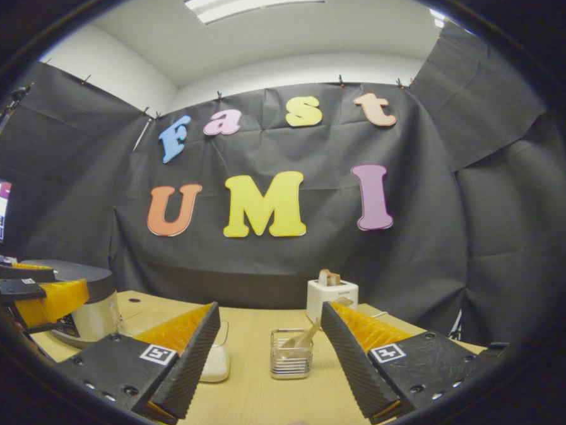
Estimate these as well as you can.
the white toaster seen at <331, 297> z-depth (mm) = 540
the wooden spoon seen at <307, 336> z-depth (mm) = 303
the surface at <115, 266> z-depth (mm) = 933
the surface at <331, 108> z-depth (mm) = 999
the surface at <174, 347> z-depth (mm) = 73
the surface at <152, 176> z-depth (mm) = 1115
